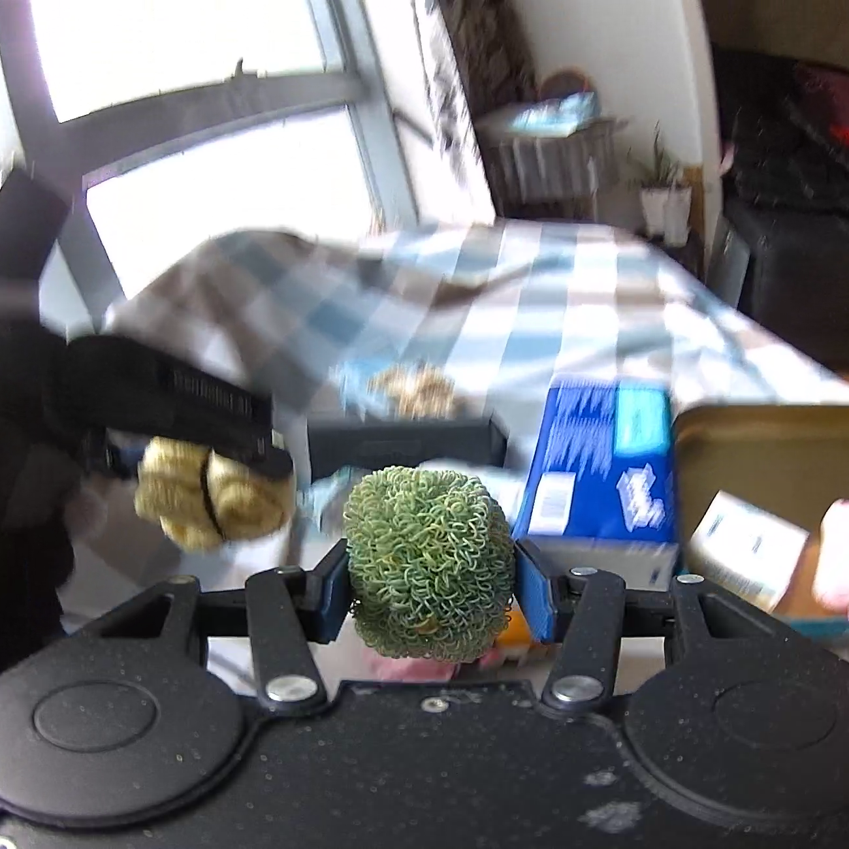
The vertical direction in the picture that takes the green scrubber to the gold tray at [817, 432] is up.
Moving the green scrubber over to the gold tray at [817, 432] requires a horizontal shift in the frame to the right.
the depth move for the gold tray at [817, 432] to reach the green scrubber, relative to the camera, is closer
